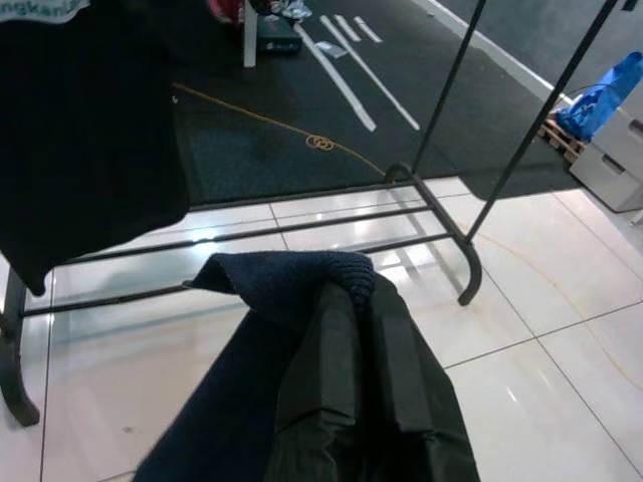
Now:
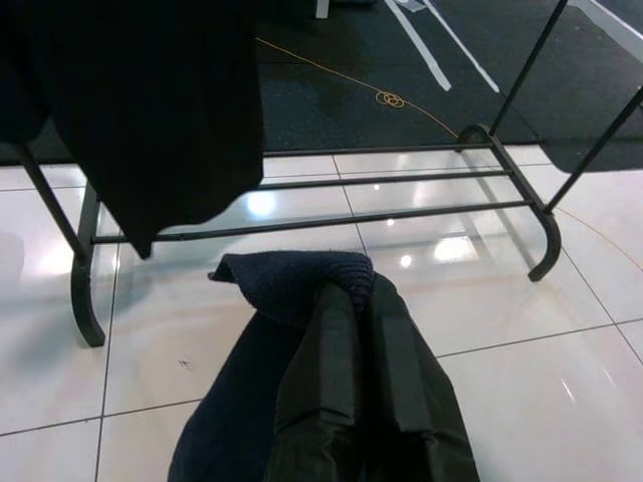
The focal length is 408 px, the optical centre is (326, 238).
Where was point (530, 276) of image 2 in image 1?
[460, 301]
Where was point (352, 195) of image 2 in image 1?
[290, 241]
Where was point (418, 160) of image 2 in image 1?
[350, 201]
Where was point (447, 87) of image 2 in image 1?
[372, 128]
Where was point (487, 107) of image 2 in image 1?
[410, 145]
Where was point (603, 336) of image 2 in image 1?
[526, 350]
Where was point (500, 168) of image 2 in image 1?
[424, 203]
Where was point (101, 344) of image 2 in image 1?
[36, 422]
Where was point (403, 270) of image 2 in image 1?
hidden
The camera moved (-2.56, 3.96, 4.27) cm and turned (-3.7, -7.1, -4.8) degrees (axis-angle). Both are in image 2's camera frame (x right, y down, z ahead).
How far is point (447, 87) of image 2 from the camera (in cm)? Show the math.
Same point in image 1: (372, 128)
Lens distortion: small
With the camera's turn undone = (372, 128) rotated by (3.7, 7.1, 4.8) degrees = (436, 103)
Shift in y = 103 - 87 = 16 px
Pixels from centre = 103 - 238 = -135 px
Depth = (focal length × move down - pixels from centre × move ahead) / shift = (408 × 3.96 - (-135) × 4.27) / 16 = (1615.68 - (-576.45)) / 16 = 2192.13 / 16 = 137.0 cm
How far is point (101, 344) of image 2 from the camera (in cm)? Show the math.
Same point in image 1: (36, 422)
Lens distortion: small
With the camera's turn undone = (36, 422) rotated by (3.7, 7.1, 4.8) degrees = (100, 359)
Shift in y = 359 - 344 = 15 px
Pixels from centre = 359 - 238 = 121 px
Depth = (focal length × move down - pixels from centre × move ahead) / shift = (408 × 3.96 - 121 × 4.27) / 15 = (1615.68 - 516.67) / 15 = 1099.01 / 15 = 73.3 cm
